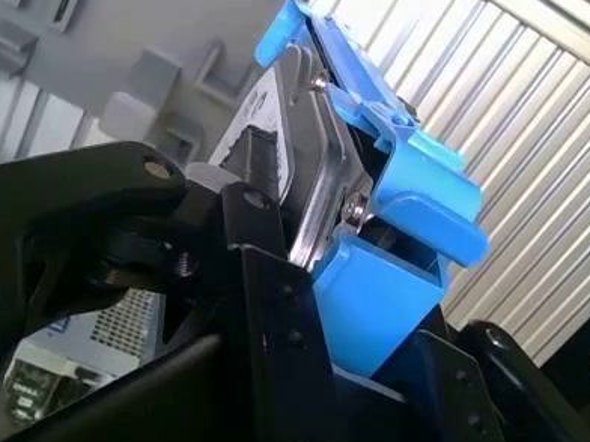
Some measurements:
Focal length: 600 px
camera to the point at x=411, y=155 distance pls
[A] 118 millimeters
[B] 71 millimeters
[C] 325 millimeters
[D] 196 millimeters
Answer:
[A]
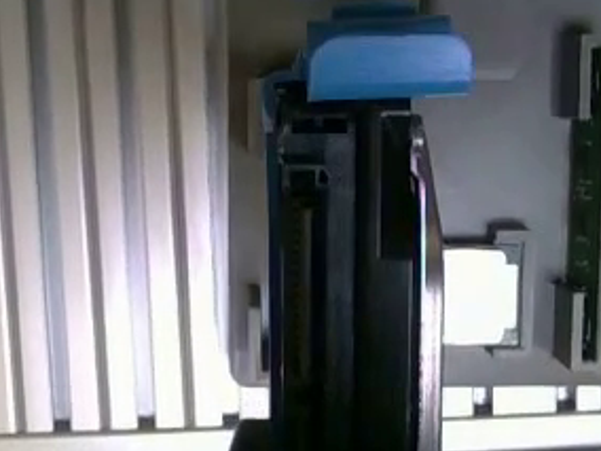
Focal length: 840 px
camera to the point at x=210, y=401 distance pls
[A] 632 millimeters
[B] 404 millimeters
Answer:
[B]
